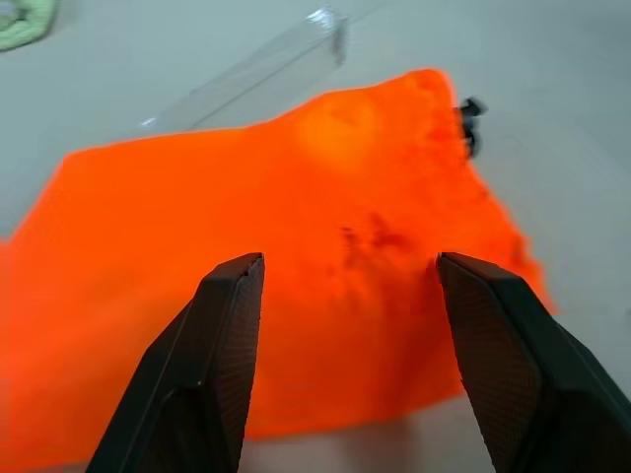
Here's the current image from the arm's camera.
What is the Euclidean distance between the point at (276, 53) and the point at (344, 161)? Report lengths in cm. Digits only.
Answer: 14.3
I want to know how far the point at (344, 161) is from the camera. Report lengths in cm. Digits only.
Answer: 12.5
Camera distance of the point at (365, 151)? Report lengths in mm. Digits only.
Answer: 127
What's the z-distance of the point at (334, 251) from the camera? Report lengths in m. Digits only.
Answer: 0.107
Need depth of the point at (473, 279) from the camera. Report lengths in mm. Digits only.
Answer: 79
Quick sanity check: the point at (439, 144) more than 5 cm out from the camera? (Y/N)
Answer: Y
